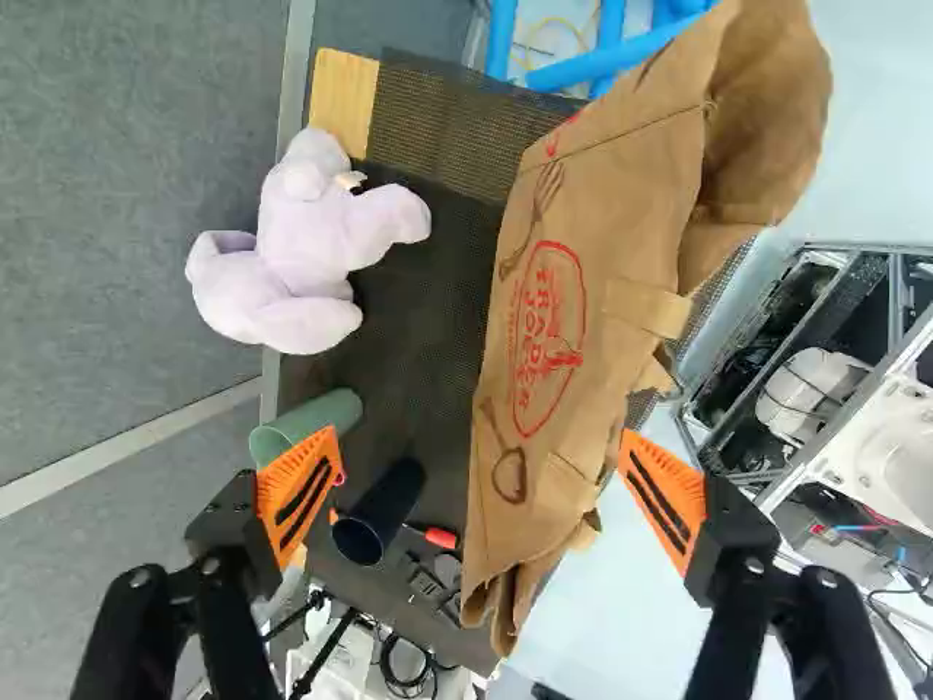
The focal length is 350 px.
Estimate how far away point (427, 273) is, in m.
0.512
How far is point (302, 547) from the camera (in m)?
0.836
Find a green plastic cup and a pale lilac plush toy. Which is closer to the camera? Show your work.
Green plastic cup: pixel (338, 409), depth ≈ 57.8 cm
Pale lilac plush toy: pixel (273, 288), depth ≈ 41.7 cm
Compare the depths: 41.7 < 57.8
Closer: pale lilac plush toy
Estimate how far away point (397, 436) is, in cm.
63.1
